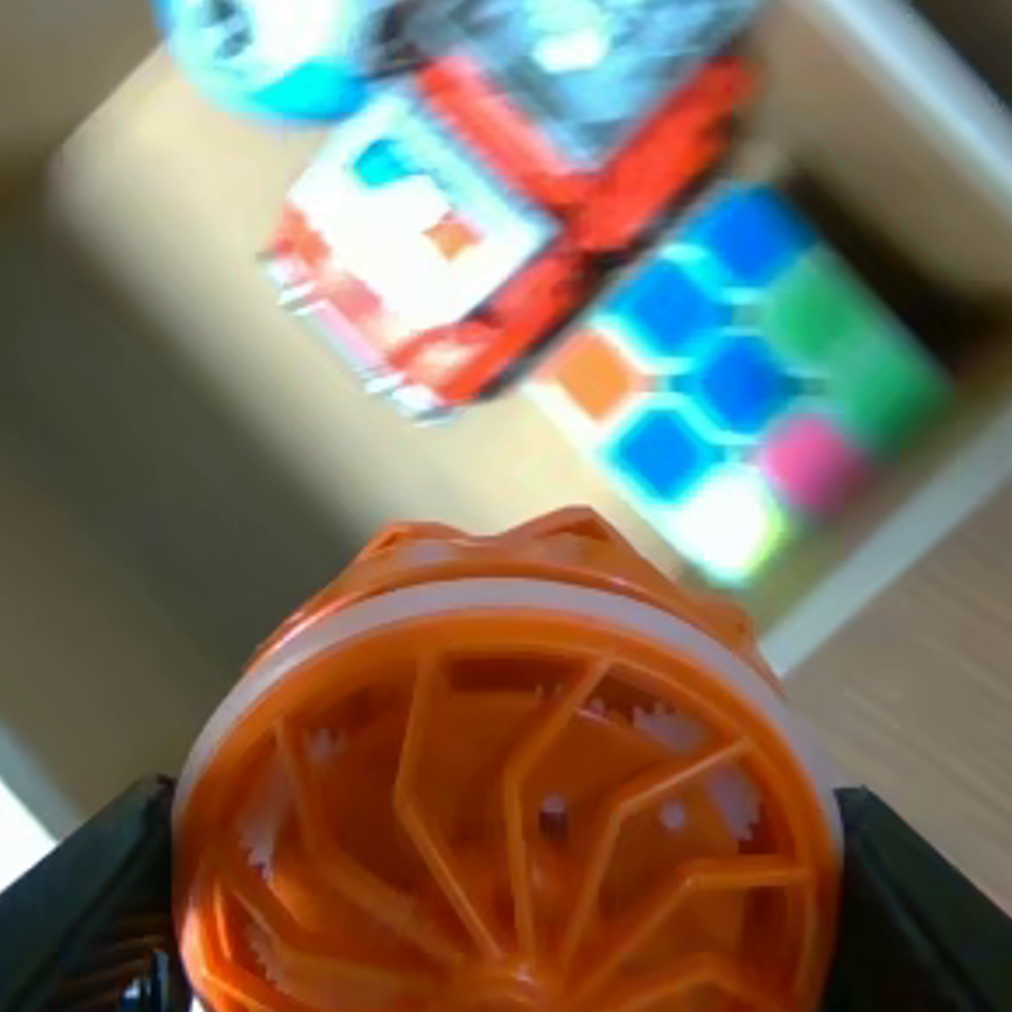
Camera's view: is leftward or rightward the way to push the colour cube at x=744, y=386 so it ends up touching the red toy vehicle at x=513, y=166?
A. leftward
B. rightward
A.
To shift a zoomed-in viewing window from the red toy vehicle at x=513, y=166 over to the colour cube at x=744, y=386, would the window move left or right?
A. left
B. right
B.
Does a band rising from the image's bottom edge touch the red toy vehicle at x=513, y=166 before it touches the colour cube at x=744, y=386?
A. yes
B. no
B.
